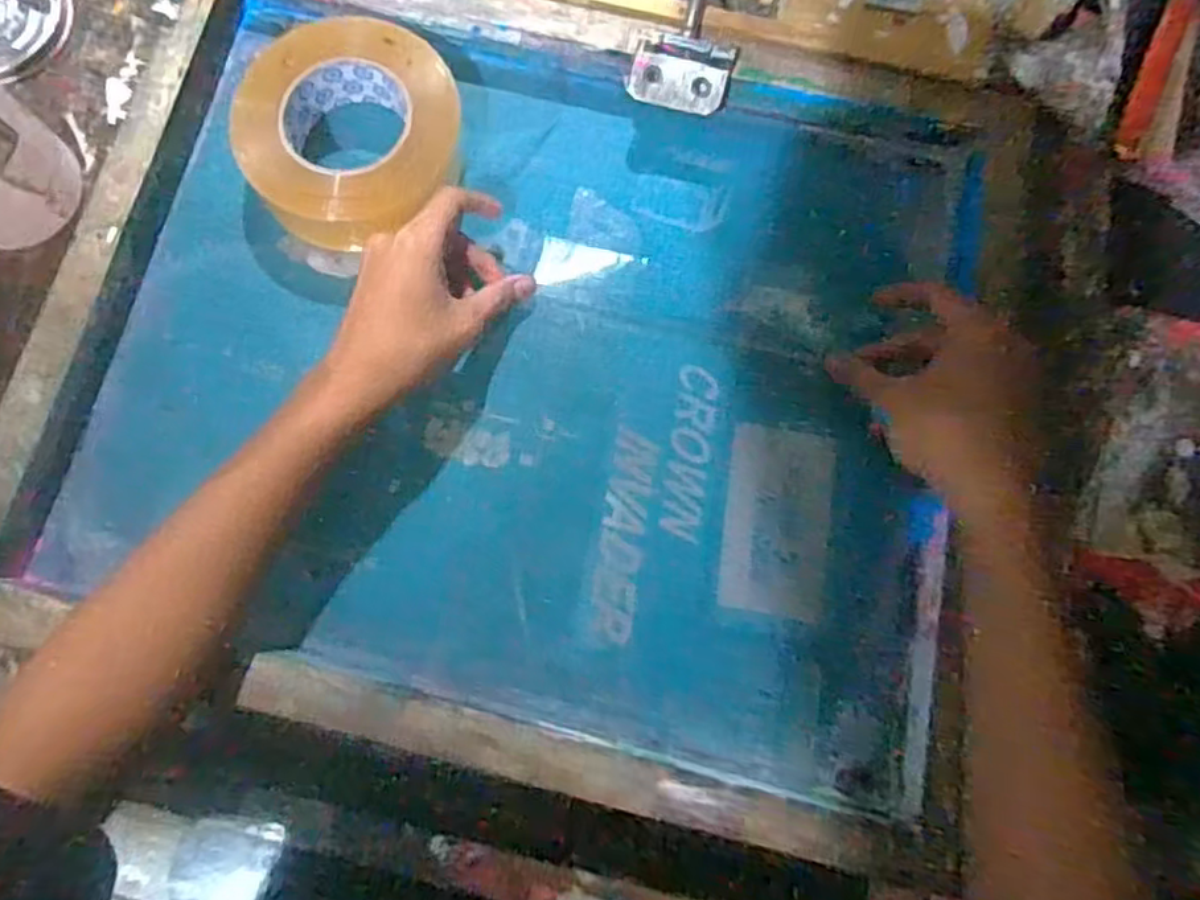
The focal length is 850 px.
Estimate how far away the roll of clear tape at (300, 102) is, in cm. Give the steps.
Endpoints: (344, 16), (344, 258)
Physical size: about 15.5 cm
Apparent size = 258 - 16 = 242 px
Depth = focal length * physical size / apparent size = 850 * 15.5 / 242 = 54.4 cm
